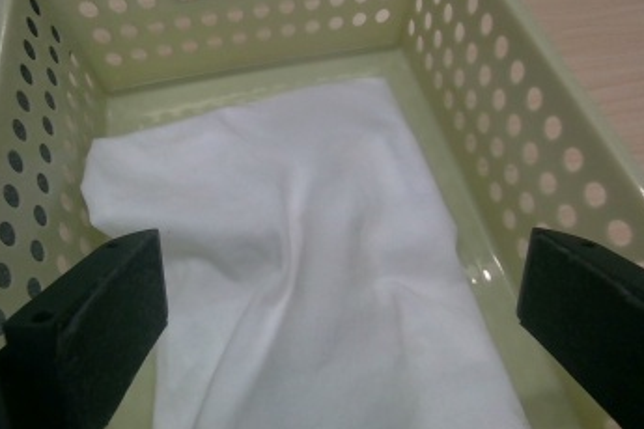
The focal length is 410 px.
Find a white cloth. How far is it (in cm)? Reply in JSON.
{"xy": [325, 345], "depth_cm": 14.3}
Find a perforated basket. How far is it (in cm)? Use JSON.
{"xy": [109, 66], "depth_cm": 23.8}
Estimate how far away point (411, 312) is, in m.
0.169
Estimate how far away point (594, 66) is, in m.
0.262
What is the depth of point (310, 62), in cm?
26.4
